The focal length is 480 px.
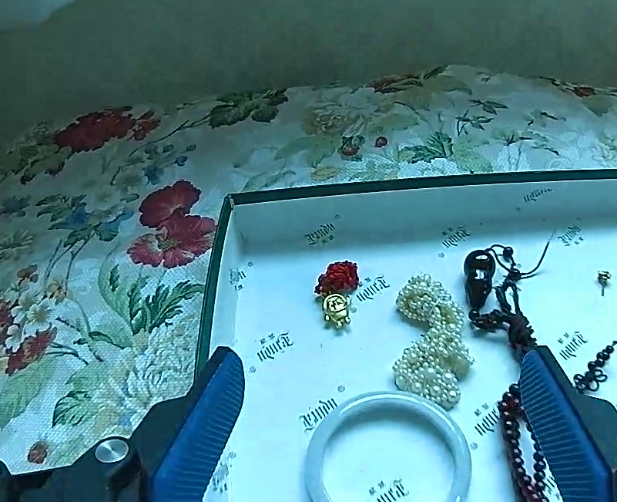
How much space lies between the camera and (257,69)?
1.481 ft

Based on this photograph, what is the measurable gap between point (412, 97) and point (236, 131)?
0.489ft

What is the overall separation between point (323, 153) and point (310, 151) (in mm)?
12

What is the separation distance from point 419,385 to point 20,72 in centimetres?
52.3

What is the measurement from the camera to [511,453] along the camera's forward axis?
17.3 cm

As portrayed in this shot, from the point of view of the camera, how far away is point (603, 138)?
0.320 meters

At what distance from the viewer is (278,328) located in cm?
24.0

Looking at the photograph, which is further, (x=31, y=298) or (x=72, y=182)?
(x=72, y=182)

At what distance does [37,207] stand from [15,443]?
8.40 inches

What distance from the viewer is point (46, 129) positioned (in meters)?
0.443

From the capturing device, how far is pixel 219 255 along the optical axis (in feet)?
0.784

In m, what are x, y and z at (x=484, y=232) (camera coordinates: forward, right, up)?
(0.262, 0.101, 0.011)

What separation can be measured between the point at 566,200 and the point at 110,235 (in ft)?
0.991

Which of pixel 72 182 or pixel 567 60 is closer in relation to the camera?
pixel 72 182

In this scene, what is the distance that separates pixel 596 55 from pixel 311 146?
0.354 metres

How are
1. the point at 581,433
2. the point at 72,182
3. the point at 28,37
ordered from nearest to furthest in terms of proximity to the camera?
1. the point at 581,433
2. the point at 72,182
3. the point at 28,37

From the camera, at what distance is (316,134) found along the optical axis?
366mm

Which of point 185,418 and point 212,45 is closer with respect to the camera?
point 185,418

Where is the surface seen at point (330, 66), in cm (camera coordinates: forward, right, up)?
(45.4, 1.9, 18.5)

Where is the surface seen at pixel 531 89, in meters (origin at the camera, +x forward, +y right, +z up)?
(0.363, 0.191, 0.142)

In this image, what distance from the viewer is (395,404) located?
0.648ft

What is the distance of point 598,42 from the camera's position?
0.415 meters

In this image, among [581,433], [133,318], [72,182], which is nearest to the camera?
[581,433]
